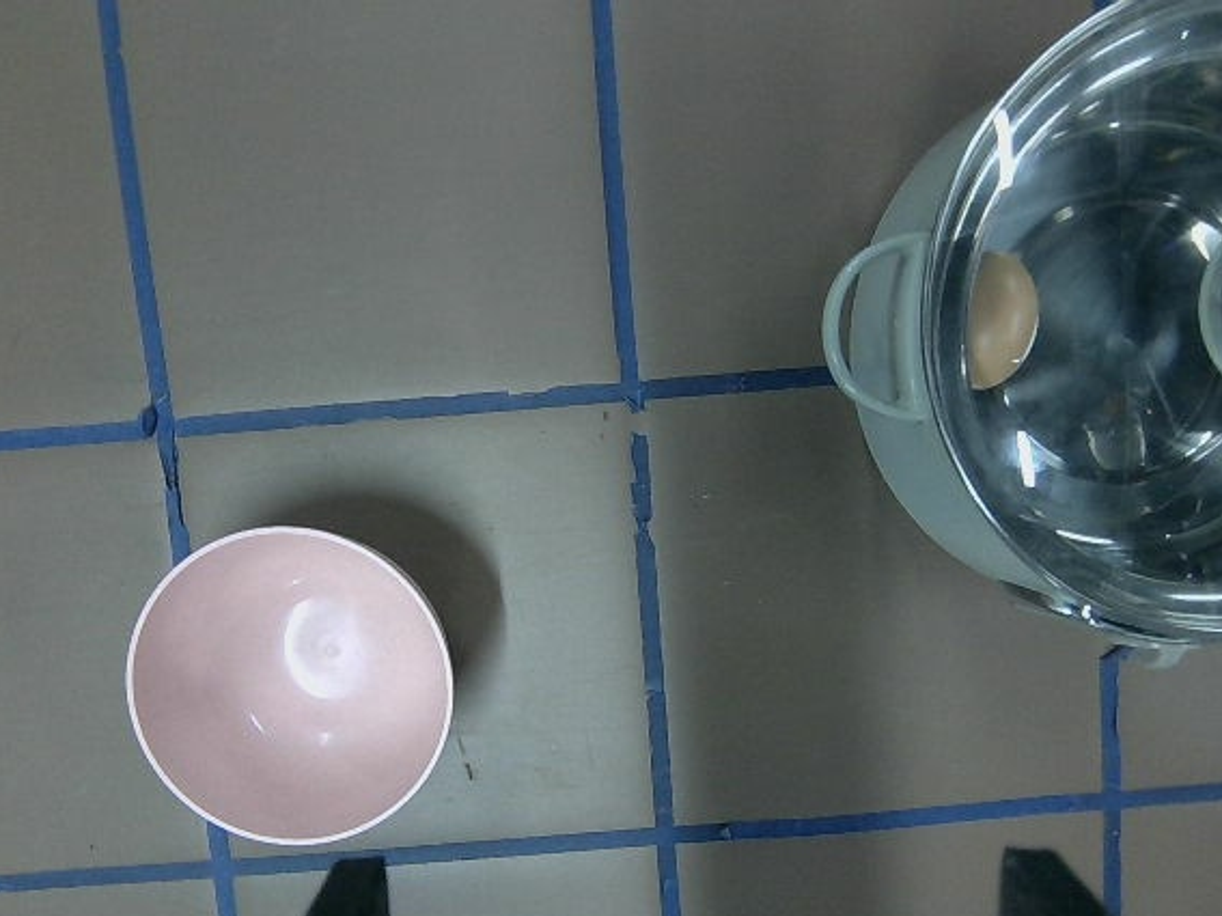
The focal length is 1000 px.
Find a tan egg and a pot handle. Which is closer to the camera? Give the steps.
Tan egg: at (1003, 313), depth ≈ 43.0 cm
Pot handle: at (908, 408), depth ≈ 38.9 cm
Depths: 38.9 < 43.0
Closer: pot handle
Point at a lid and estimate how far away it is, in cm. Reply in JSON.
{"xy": [1123, 442], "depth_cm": 47.5}
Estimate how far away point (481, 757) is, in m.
0.534
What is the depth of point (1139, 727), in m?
0.533
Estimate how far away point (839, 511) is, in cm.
51.6
